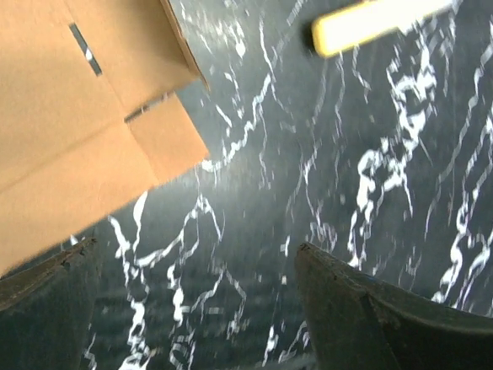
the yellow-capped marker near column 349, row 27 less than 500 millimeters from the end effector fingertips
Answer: Yes
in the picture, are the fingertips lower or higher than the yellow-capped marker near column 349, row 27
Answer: Lower
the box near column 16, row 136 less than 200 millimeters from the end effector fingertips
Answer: Yes
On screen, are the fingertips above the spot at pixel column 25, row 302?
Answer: Yes
